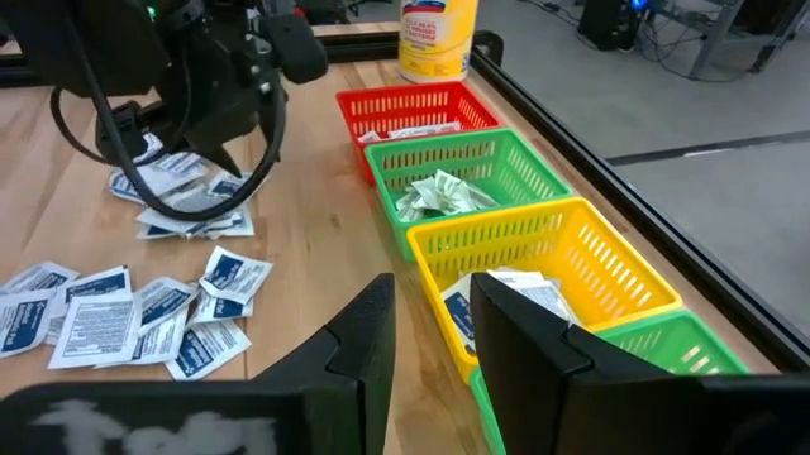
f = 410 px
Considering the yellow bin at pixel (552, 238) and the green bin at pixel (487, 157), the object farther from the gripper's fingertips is the green bin.
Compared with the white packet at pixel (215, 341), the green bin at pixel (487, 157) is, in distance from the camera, farther.
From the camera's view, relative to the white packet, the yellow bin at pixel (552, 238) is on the right.
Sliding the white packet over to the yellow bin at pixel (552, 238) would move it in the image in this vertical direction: up.
